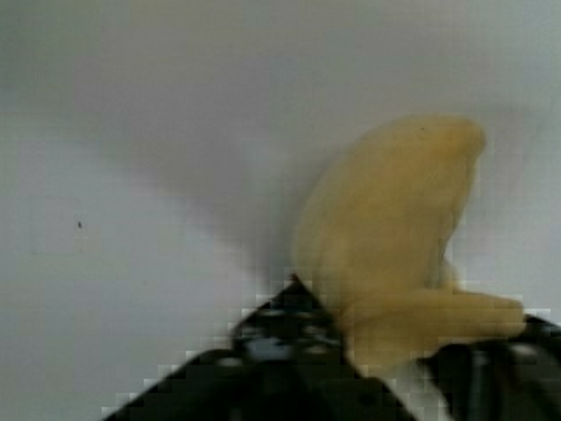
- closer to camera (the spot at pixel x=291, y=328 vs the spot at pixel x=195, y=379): the spot at pixel x=195, y=379
